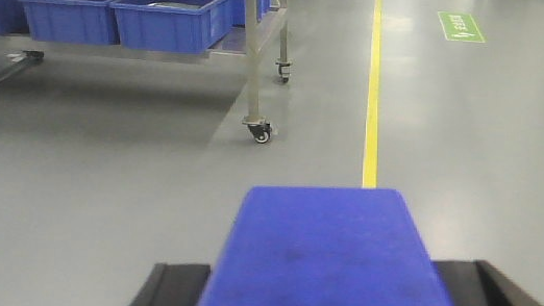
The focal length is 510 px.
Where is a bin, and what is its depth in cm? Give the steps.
Position in the image: (169, 17)
Opposite edges: (116, 14), (232, 20)
Size in the image = sqrt((232 - 116)**2 + (20 - 14)**2) = 116 px
Physical size ~ 47.6 cm
Depth = focal length * physical size / size in the image = 510 * 47.6 / 116 = 209.3 cm
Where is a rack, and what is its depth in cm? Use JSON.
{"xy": [245, 43], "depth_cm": 199.4}
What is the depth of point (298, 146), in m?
2.207
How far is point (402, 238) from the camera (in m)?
0.098
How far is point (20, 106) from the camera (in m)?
2.454
